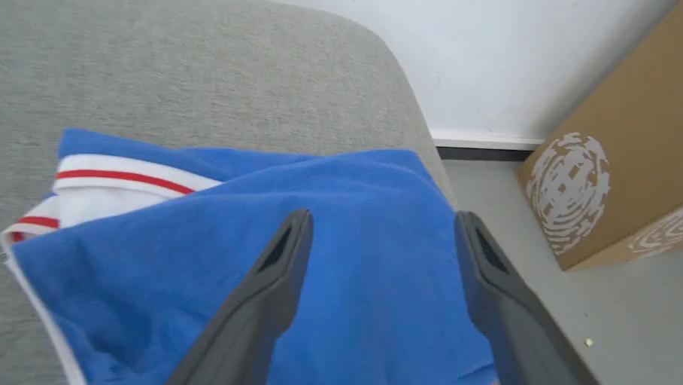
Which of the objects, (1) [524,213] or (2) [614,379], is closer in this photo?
(2) [614,379]

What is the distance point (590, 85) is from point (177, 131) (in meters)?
0.733

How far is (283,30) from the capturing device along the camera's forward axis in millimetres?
345

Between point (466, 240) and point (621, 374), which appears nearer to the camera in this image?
point (466, 240)

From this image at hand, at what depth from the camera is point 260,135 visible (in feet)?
0.842

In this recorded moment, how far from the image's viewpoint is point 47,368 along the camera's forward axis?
162mm

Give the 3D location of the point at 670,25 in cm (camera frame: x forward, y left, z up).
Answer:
(47.2, -48.4, 24.5)

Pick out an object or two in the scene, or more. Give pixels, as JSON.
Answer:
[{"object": "blue garment", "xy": [355, 264]}]

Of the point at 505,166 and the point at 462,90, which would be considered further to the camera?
the point at 505,166

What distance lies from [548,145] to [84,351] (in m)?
0.758

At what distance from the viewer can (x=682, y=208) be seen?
0.469m

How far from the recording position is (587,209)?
0.610 metres

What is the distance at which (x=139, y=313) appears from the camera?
165mm

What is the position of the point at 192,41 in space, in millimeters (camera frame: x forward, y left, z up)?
(301, 118, 120)

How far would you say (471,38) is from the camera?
1.762 ft

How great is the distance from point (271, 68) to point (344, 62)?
0.077 metres

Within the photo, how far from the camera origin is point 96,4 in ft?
0.994

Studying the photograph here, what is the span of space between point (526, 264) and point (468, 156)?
24.8 cm
